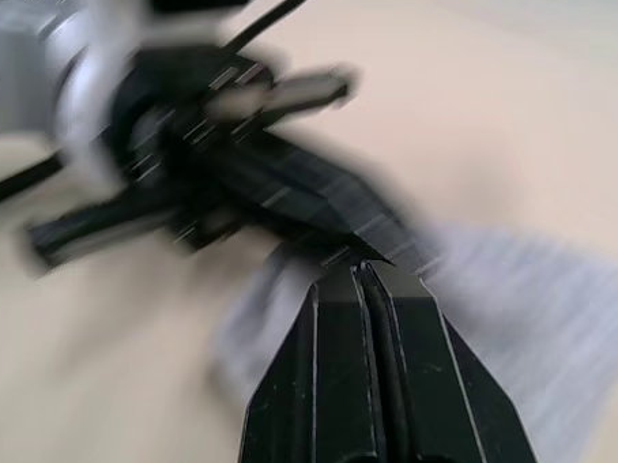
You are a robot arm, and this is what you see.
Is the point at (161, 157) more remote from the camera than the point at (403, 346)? yes
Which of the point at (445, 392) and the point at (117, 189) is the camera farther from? the point at (117, 189)
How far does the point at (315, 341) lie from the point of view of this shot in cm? 6.9 cm
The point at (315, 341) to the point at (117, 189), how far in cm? 11.8 cm
